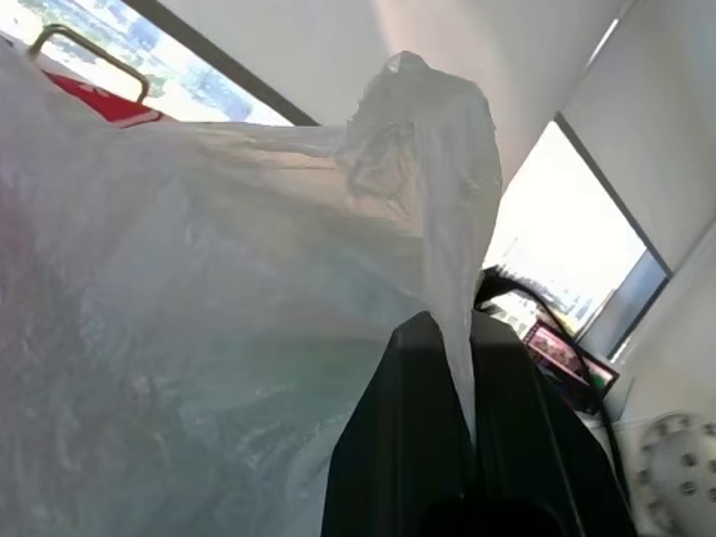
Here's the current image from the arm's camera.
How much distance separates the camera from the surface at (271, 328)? 11.2 centimeters
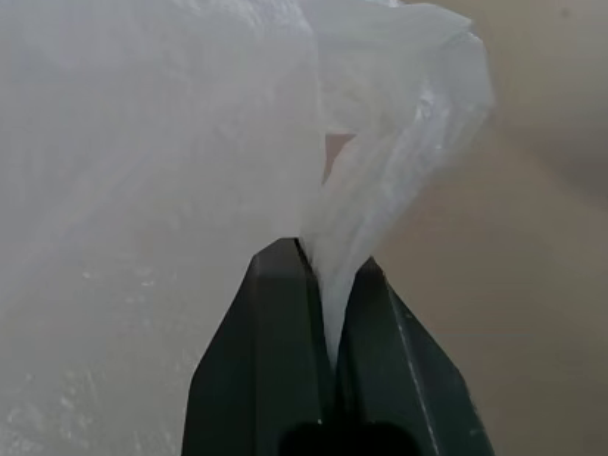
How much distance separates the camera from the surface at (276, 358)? 6.3 centimeters
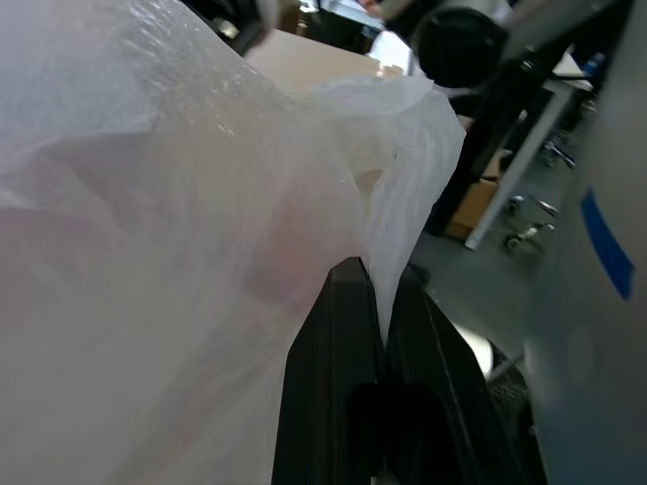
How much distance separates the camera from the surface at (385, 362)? 6.3 centimeters
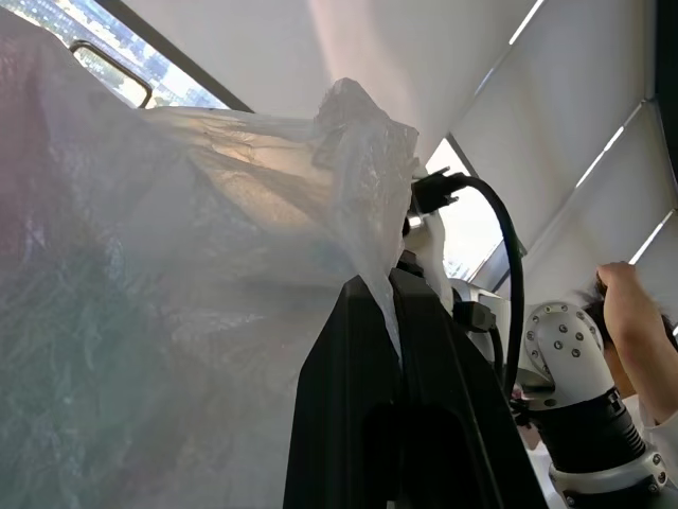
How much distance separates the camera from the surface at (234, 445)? 10.4 centimeters
